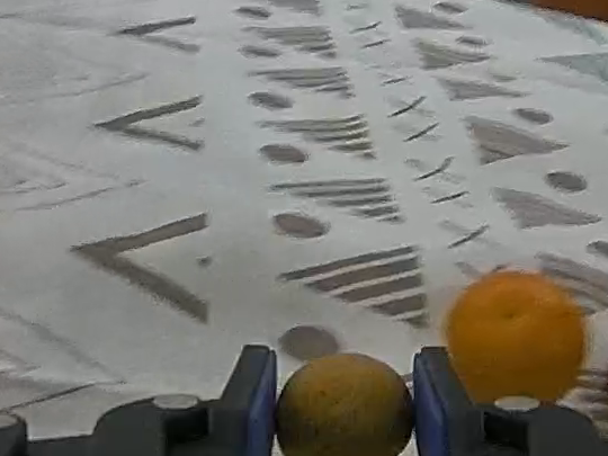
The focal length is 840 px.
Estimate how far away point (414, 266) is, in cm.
27.7
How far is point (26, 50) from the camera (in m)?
0.347
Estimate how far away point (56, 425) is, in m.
0.194
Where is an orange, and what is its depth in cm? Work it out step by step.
Pixel: (517, 333)
Edge pixels: (446, 335), (585, 337)
Apparent span = √((585 - 446)² + (337 - 335)²) = 139 px
Actual span ≈ 4.0 cm
Depth = focal length × actual span / apparent span = 840 × 4.0 / 139 = 24.2 cm
